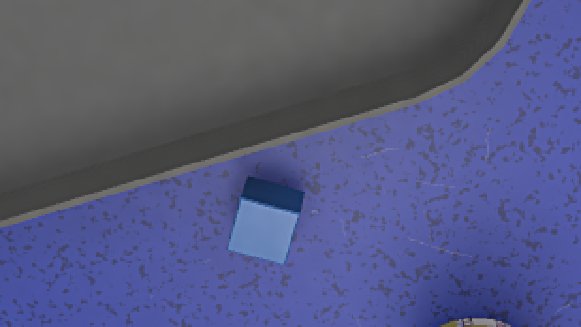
[request] Range to the block near <266, 220>? (in centimetres)
[reply] 31.8
[request] Depth to the spot at pixel <94, 282>, please. (in centimetres)
[reply] 36.3
[request] What depth would a depth sensor at the camera report for the spot at pixel <207, 21>? (in centimetres)
[reply] 31.5
